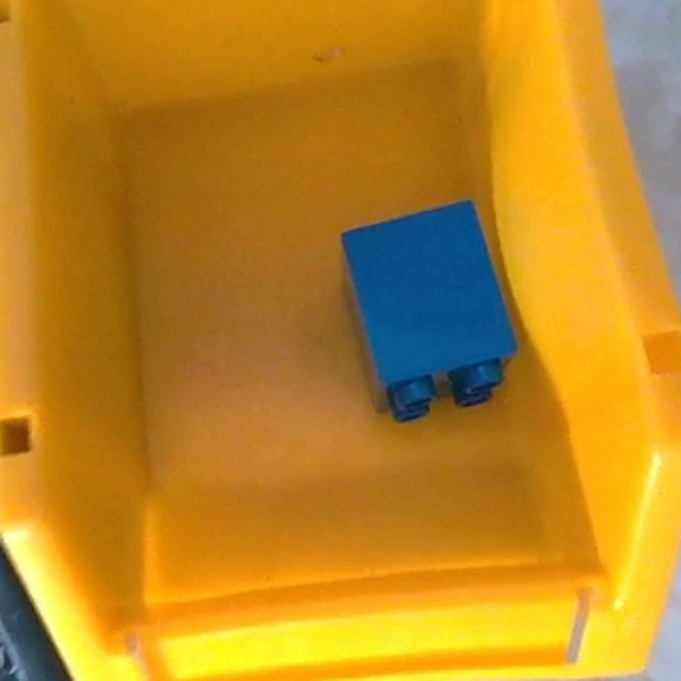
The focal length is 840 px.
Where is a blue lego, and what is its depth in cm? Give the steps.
Pixel: (433, 316)
Edge pixels: (362, 330), (500, 294)
Size in pixels = √((500 - 362)² + (330 - 294)²) = 143 px
Actual size ≈ 3.2 cm
Depth = focal length × actual size / size in pixels = 840 × 3.2 / 143 = 18.8 cm
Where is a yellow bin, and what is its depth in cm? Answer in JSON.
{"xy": [216, 96], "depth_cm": 24.1}
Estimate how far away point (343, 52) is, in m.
0.228
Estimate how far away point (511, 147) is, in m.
0.189
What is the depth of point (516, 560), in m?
0.207
